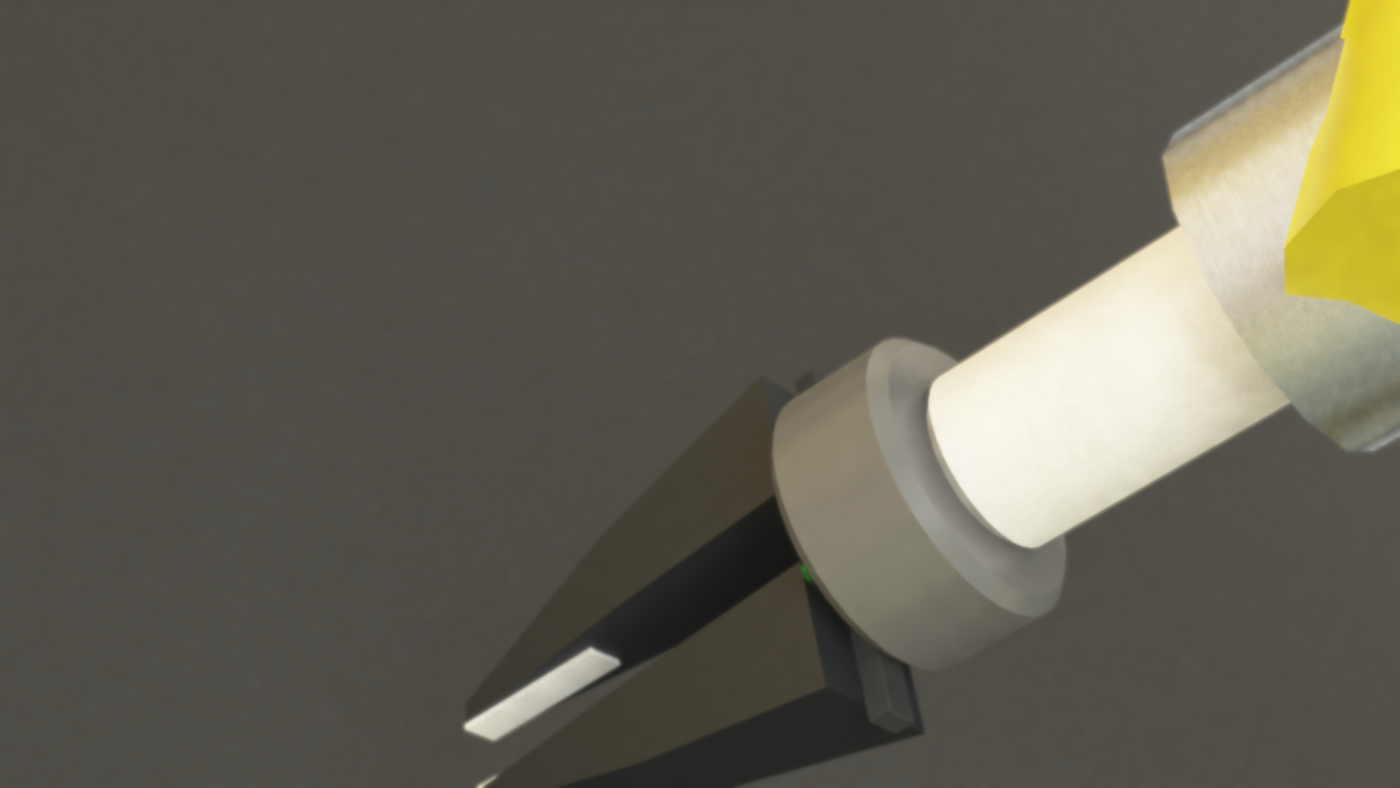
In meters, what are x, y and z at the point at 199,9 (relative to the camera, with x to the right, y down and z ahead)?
(-0.175, -0.134, 0.854)

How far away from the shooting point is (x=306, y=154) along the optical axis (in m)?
0.823

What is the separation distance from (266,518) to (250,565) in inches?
0.65

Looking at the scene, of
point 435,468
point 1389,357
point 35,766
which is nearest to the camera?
point 1389,357

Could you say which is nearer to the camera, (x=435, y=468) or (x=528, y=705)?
(x=528, y=705)

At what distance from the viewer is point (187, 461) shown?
76.7 cm

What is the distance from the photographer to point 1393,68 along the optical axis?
415 millimetres

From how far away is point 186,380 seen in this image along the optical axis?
78.1 cm

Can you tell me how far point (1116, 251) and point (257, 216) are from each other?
28.4 centimetres

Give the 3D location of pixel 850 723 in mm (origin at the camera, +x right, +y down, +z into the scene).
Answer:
(31, 69, 508)

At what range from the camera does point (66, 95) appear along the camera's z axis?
0.836 m

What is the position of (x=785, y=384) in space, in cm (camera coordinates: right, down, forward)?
(2.7, -0.3, 77.8)

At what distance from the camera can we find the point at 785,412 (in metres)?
0.513

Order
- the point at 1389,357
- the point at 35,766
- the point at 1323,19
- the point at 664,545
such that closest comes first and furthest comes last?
the point at 1389,357, the point at 664,545, the point at 35,766, the point at 1323,19

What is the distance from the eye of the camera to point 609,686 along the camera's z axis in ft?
2.389

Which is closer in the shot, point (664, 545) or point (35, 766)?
point (664, 545)

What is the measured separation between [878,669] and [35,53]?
18.48 inches

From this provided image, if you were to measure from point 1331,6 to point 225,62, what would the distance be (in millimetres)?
384

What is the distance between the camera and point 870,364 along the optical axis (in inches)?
19.69

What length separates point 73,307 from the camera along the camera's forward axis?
31.29 inches

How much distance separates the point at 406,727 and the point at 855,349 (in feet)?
0.616

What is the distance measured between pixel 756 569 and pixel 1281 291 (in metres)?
0.152

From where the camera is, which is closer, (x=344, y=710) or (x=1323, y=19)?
(x=344, y=710)
